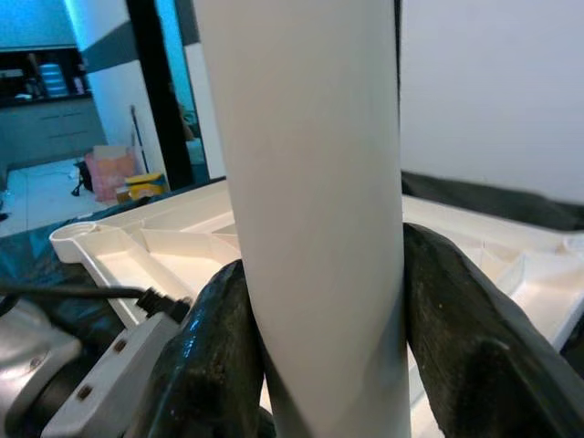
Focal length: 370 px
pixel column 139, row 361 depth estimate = 14.8 cm
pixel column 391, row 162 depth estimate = 6.9 cm
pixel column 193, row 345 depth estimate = 6.1 cm
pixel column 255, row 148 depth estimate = 6.4 cm
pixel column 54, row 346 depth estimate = 17.8 cm
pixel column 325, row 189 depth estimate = 6.3 cm
